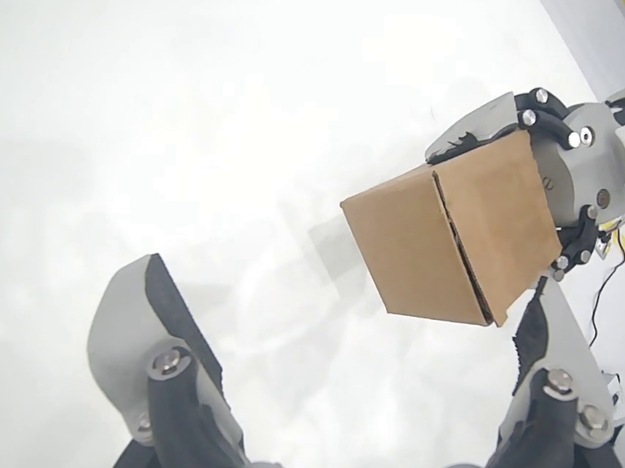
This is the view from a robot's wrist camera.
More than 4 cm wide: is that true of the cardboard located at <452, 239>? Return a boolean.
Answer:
True
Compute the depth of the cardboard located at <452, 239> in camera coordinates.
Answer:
Approx. 15.4 cm.
